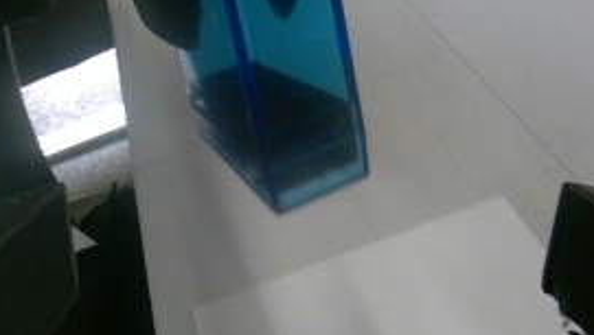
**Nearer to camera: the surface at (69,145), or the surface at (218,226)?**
The surface at (218,226)

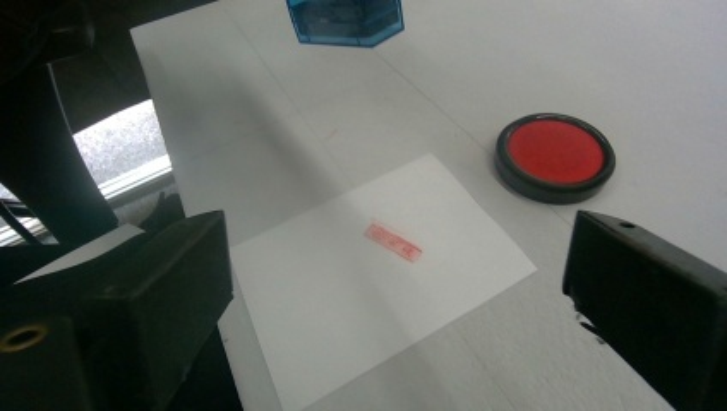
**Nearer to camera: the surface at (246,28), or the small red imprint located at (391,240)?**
The small red imprint located at (391,240)

